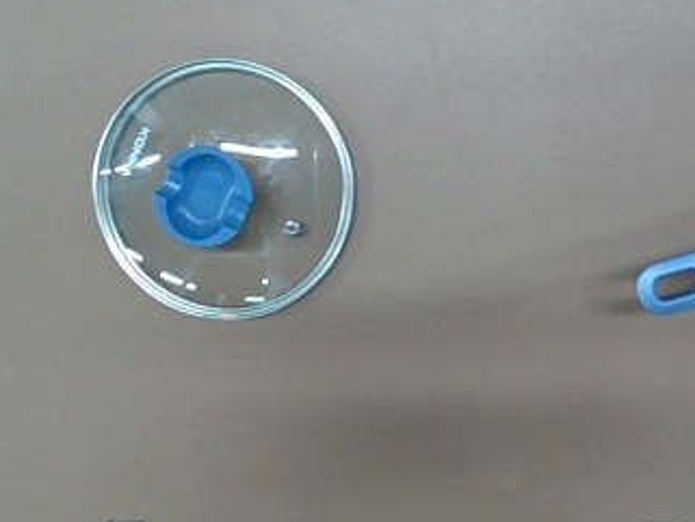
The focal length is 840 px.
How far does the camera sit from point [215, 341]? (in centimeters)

58.8 centimeters

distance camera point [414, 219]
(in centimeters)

55.4 centimeters

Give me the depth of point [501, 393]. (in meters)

0.564 meters

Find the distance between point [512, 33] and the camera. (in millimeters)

524 millimeters

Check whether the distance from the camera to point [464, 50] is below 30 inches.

yep

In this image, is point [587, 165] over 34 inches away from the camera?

nope

